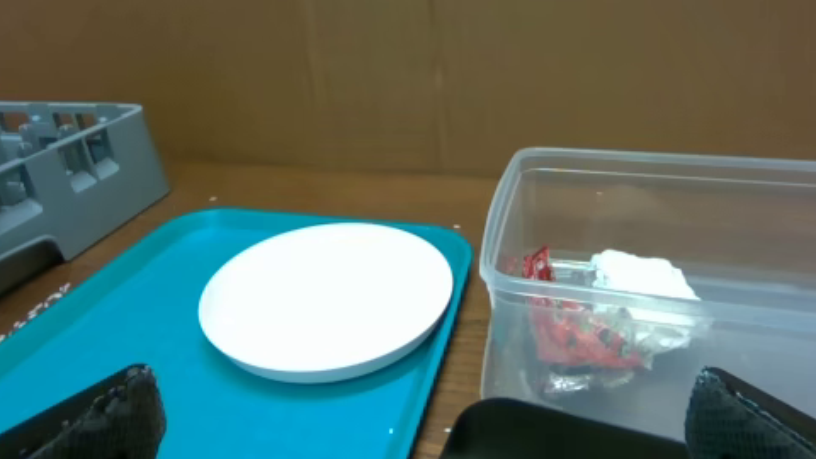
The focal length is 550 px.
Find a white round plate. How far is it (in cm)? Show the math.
Pixel: (327, 300)
Edges: (203, 328), (451, 278)
Apparent span = √((451 - 203)² + (328 - 278)²) = 253 px
Physical span ≈ 17.8 cm
Depth = focal length · physical span / apparent span = 550 · 17.8 / 253 = 38.7 cm
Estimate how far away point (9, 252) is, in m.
0.454
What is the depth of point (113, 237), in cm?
54.8
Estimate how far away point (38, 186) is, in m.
0.475
